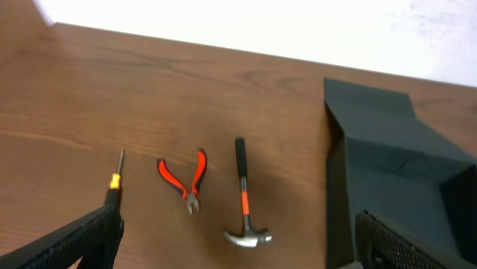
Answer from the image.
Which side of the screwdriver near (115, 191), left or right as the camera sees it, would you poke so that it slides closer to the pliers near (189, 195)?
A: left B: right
A
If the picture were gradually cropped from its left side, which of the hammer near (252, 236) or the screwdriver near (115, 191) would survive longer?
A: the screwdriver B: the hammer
B
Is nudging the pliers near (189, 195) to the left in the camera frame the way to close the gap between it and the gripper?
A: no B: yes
A
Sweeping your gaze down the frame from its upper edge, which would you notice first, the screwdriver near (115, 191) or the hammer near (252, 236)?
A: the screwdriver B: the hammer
A
